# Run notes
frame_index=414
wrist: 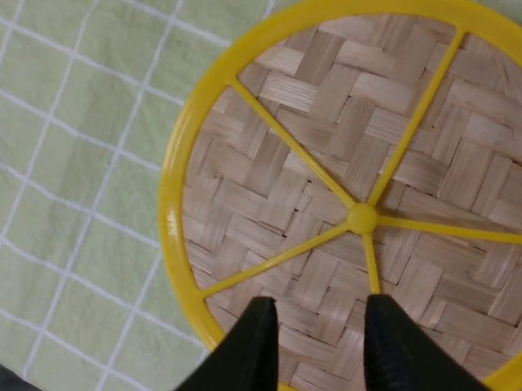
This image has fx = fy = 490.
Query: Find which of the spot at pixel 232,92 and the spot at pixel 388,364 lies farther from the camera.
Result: The spot at pixel 232,92
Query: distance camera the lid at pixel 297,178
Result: 24.3 centimeters
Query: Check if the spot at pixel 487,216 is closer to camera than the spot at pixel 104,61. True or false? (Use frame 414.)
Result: True
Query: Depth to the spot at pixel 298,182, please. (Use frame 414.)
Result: 24.3 centimeters
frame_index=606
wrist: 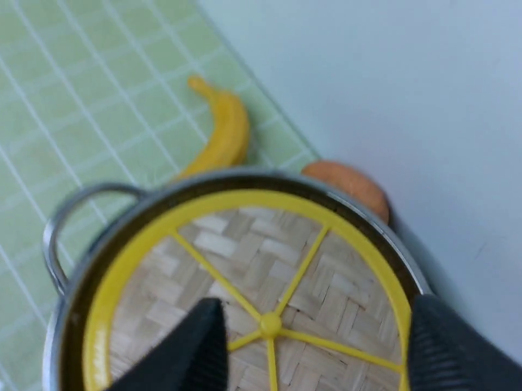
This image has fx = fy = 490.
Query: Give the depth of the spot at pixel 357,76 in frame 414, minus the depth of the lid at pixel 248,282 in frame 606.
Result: -9.8 centimeters
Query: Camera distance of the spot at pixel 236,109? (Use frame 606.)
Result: 47.2 centimeters
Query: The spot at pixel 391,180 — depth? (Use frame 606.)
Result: 41.4 centimeters
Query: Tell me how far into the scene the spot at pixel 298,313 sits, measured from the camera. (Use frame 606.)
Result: 33.2 centimeters
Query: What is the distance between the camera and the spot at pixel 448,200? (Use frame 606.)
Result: 36.6 centimeters
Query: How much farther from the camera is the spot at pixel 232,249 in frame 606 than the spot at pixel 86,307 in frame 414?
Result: 5.5 centimeters
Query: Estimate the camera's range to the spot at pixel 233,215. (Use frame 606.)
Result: 36.2 centimeters
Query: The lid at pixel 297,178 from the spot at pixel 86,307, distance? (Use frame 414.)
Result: 14.8 centimeters
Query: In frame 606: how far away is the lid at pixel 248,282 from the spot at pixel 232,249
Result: 2.7 centimeters
